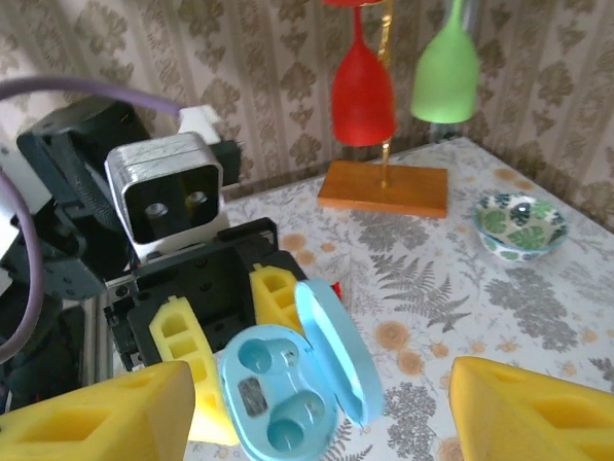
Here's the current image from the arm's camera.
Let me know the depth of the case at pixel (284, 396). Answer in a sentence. Seen from the camera, the case at pixel (284, 396) lies at a depth of 6.1 in.
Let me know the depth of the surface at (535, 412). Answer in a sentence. Seen from the camera, the surface at (535, 412) lies at a depth of 2.6 in.
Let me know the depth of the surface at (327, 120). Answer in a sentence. Seen from the camera, the surface at (327, 120) lies at a depth of 30.9 in.
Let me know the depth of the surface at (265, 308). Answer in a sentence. Seen from the camera, the surface at (265, 308) lies at a depth of 7.6 in.
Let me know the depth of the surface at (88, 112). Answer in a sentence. Seen from the camera, the surface at (88, 112) lies at a depth of 9.1 in.
